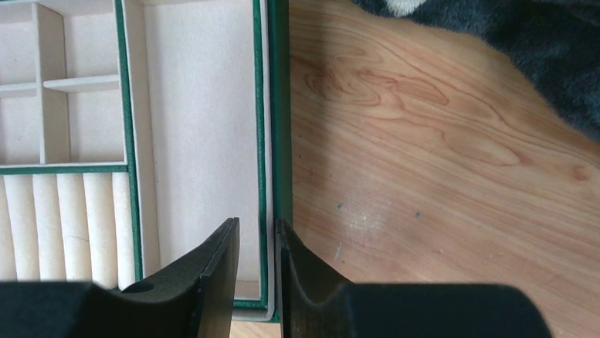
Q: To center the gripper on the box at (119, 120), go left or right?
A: left
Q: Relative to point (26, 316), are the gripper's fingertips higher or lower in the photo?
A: higher
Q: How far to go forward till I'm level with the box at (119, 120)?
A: 2.1 inches
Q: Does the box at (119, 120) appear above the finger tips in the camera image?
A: yes
